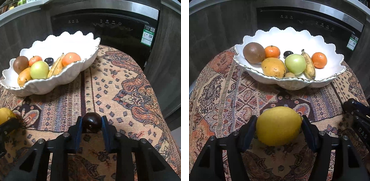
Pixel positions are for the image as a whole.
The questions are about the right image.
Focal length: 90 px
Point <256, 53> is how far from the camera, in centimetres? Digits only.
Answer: 17.2
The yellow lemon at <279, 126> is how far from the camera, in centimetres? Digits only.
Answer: 8.4
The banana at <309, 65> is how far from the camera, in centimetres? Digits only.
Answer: 18.5
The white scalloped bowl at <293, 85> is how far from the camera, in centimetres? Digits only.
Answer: 12.2
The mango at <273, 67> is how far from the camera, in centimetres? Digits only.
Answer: 16.2
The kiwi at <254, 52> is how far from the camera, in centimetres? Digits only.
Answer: 17.1
